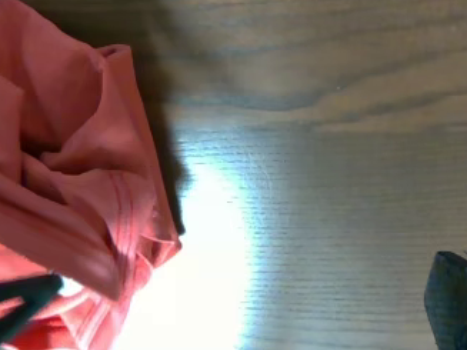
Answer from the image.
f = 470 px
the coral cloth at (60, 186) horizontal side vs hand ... left
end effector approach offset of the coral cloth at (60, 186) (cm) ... 13.2
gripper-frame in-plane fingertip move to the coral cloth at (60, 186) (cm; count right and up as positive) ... -7.0, -5.9
